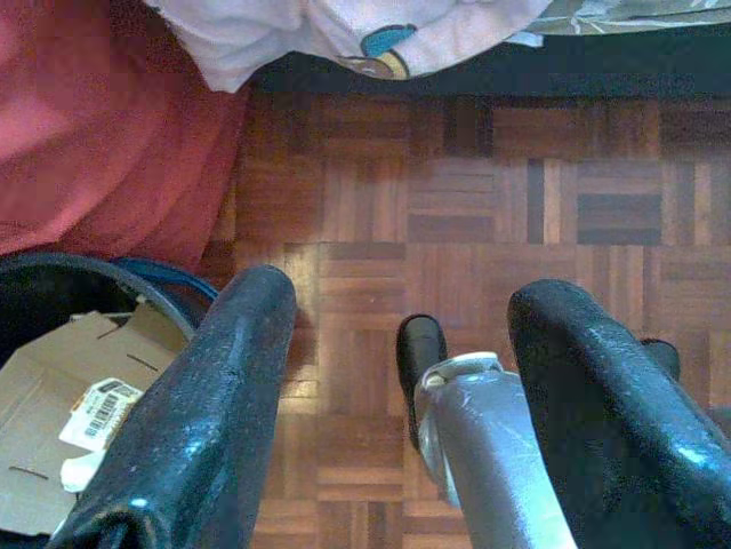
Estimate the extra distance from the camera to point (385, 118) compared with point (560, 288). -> 0.564 m.
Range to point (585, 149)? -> 0.660 m.
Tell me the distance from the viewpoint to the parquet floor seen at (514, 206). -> 0.660 m.
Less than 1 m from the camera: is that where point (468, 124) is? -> Yep.
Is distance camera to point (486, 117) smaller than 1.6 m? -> Yep.
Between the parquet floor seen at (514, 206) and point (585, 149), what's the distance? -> 0.134 m.
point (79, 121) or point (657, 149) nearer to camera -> Point (79, 121).
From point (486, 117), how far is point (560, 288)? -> 0.622 m.
